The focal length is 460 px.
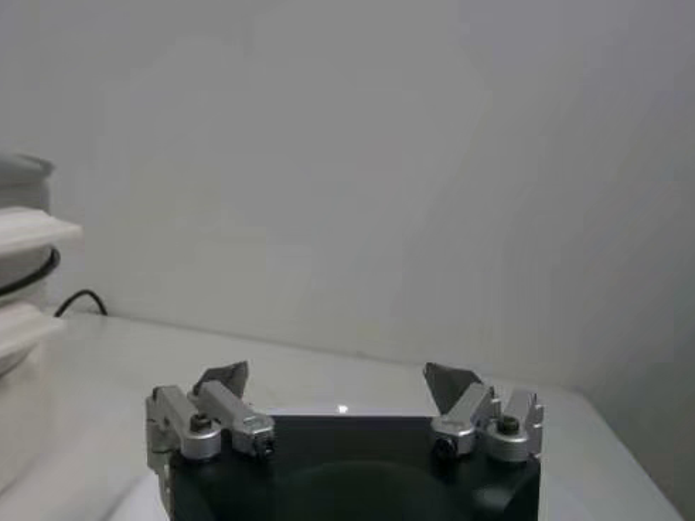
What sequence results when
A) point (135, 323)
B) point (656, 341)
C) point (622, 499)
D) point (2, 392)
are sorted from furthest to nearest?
point (135, 323)
point (656, 341)
point (622, 499)
point (2, 392)

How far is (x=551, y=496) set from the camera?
1.227ft

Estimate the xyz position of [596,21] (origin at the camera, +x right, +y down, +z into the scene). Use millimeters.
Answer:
(247, -237, 476)

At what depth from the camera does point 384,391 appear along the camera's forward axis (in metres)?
0.509

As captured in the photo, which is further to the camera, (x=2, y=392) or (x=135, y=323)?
(x=135, y=323)

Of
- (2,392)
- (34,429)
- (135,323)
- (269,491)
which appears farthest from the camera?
(135,323)

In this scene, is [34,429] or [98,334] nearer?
[34,429]

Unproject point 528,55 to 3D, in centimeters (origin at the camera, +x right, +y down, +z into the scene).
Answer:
(18.6, -21.1, 49.0)

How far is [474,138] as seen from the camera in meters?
0.514

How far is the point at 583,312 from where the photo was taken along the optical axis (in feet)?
1.777

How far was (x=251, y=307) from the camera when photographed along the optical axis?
593 mm

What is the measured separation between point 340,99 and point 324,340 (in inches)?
11.47

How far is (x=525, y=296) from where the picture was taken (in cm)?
54.5

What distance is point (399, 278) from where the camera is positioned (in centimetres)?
55.9

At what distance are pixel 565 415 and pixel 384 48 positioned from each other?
0.440 meters

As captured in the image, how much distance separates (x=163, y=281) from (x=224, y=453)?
508 mm

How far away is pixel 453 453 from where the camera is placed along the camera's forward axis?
5.73 inches

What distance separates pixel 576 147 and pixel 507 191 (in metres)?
0.081

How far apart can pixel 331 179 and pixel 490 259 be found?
205 millimetres

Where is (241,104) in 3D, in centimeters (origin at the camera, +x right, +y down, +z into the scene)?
(-12.6, -18.5, 54.2)

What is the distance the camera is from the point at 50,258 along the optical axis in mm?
329

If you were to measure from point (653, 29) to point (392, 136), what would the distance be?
10.56 inches

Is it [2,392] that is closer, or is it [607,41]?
[2,392]
